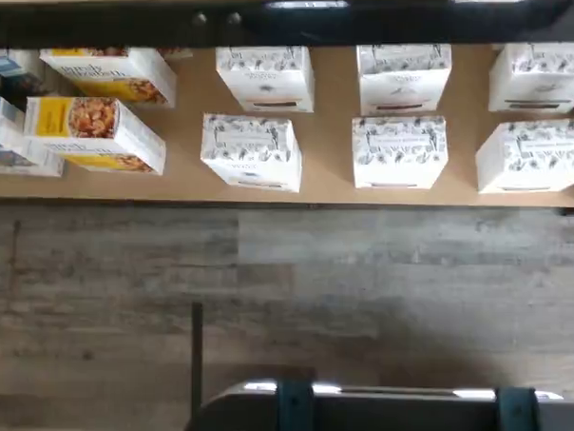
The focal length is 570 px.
The estimated depth of the surface at (x=420, y=158) from the camera is 0.756 m.
As the crow flies, the surface at (x=464, y=423) to the surface at (x=420, y=158) is 0.330 m.
Between the surface at (x=276, y=131) and the surface at (x=425, y=401), the one that lies farther from the camera is the surface at (x=276, y=131).
